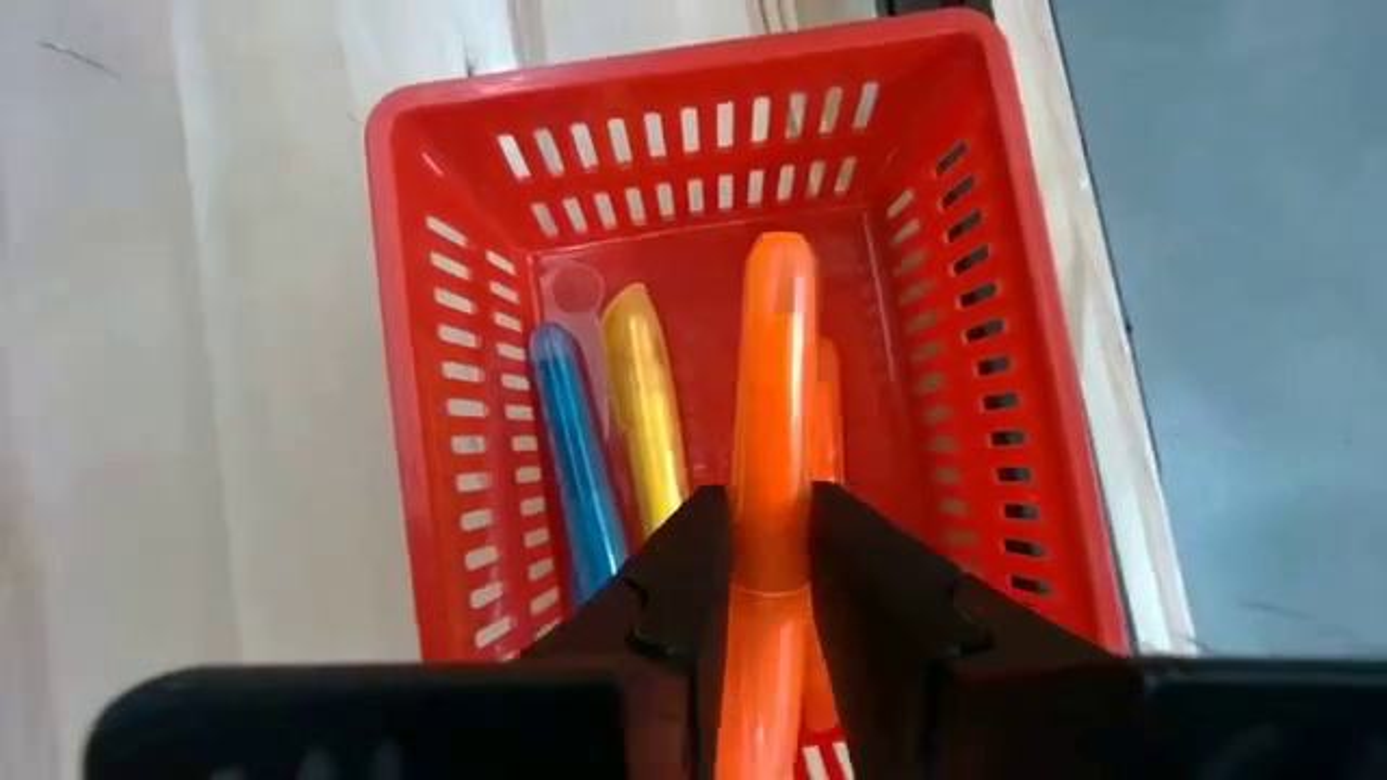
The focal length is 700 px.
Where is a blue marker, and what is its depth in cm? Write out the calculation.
Pixel: (573, 445)
Edge pixels: (552, 466), (606, 457)
Size in the image = √((606 - 552)² + (466 - 457)²) = 55 px
Real size ≈ 1.2 cm
Distance from the camera = focal length × real size / size in the image = 700 × 1.2 / 55 = 15.3 cm
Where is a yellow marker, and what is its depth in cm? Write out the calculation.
Pixel: (646, 401)
Edge pixels: (609, 416), (676, 407)
Size in the image = √((676 - 609)² + (416 - 407)²) = 68 px
Real size ≈ 1.6 cm
Distance from the camera = focal length × real size / size in the image = 700 × 1.6 / 68 = 16.5 cm
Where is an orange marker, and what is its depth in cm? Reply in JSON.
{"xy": [772, 412], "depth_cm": 9.7}
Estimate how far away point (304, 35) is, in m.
0.185
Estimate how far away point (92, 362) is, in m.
0.176
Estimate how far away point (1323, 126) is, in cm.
74.0
